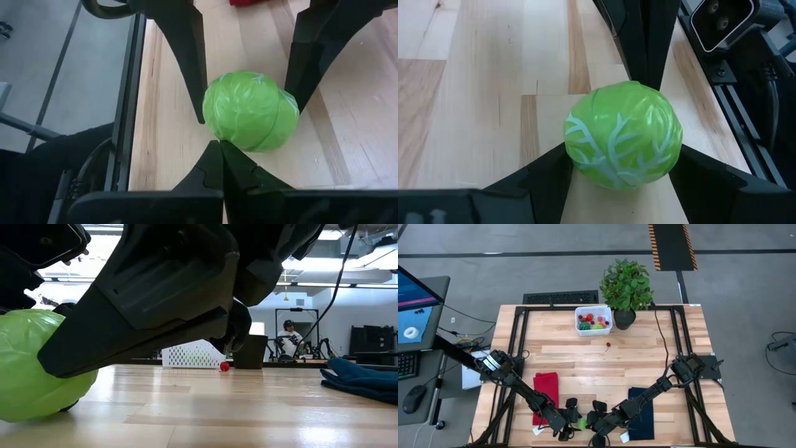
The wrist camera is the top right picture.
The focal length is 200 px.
In this camera frame, is the light-green toy cabbage seen at [623, 144] above or below where the gripper is pointing, i.e. should it move up or down?
up
